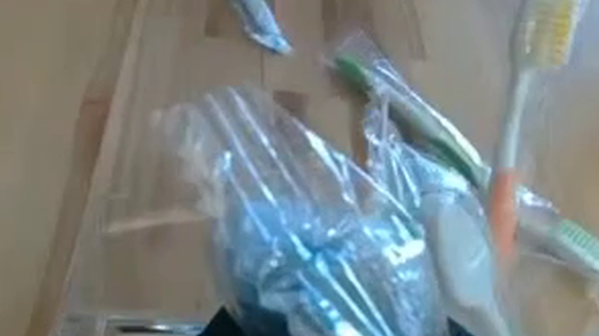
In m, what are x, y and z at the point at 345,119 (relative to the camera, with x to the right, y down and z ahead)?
(0.025, -0.028, 0.372)

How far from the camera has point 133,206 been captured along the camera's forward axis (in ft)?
1.00

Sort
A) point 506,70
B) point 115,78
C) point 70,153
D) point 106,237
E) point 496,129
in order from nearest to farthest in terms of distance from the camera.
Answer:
point 106,237, point 70,153, point 115,78, point 496,129, point 506,70

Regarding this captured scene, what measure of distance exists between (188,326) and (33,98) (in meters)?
0.15

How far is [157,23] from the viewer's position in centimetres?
39.3

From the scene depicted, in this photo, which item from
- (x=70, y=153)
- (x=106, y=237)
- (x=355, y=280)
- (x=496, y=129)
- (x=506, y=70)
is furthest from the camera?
(x=506, y=70)

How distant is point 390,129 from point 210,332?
1.011 feet

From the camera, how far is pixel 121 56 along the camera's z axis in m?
0.37

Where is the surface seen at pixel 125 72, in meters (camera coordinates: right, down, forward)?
(-0.097, -0.053, 0.360)

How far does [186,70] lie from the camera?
1.219 ft

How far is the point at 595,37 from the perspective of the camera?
48.1cm

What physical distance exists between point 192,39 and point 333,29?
0.306ft

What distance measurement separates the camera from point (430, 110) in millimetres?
382

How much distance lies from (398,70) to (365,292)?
1.102 ft

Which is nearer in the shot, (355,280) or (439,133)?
(355,280)

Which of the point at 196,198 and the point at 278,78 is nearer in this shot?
the point at 196,198

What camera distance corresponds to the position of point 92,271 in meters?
0.28

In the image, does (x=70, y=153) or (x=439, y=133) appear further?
(x=439, y=133)

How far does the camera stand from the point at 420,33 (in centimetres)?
44.1

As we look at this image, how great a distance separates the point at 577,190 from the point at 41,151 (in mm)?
286

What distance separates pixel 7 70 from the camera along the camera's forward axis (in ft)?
1.12

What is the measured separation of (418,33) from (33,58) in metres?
0.24

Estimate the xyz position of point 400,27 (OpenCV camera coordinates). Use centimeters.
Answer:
(6.6, -9.3, 43.9)
